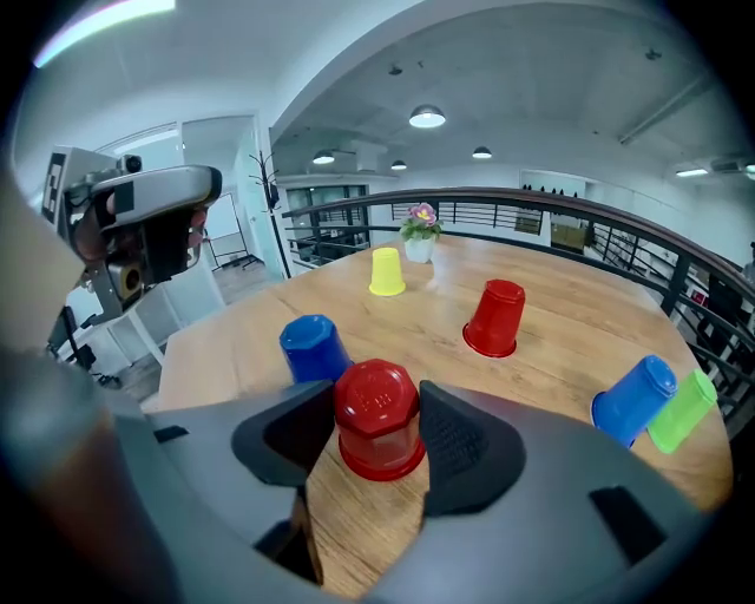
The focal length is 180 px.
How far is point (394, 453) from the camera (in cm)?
8.3
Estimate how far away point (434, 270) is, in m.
0.418
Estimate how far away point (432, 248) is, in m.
0.449
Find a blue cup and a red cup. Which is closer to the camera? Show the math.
Blue cup: at (310, 342), depth ≈ 12.6 cm
Red cup: at (381, 445), depth ≈ 7.8 cm
Depths: 7.8 < 12.6
Closer: red cup
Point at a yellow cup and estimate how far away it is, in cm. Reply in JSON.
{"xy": [386, 263], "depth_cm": 31.7}
